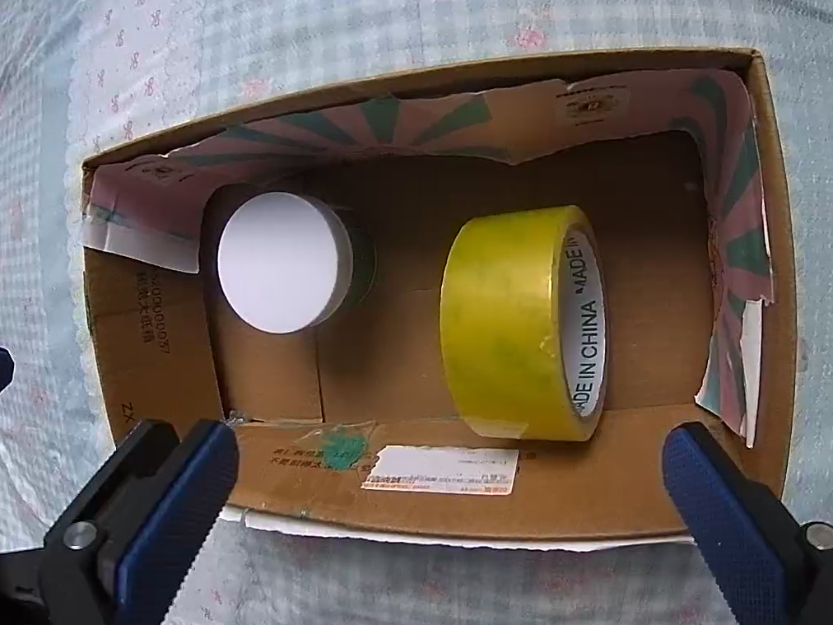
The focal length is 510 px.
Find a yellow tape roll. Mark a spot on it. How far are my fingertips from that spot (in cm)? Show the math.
Where the fingertips would meet: pixel (449, 422), depth ≈ 12.9 cm
Yellow tape roll: pixel (520, 287), depth ≈ 16.5 cm
Forward = object depth - fingertip depth = 16.5 - 12.9 = 3.6 cm
Right of the fingertips ≈ 2.4 cm
Down from the fingertips ≈ -3.5 cm
Distance = sqrt(forward^2 + right^2 + down^2) = sqrt(3.6^2 + 2.4^2 + (-3.5)^2) = 5.6 cm
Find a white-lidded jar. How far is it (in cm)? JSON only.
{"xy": [291, 261], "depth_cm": 23.1}
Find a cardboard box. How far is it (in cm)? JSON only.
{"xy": [360, 380], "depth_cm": 28.6}
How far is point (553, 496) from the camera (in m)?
0.182
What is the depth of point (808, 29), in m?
0.196
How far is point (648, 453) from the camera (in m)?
0.197
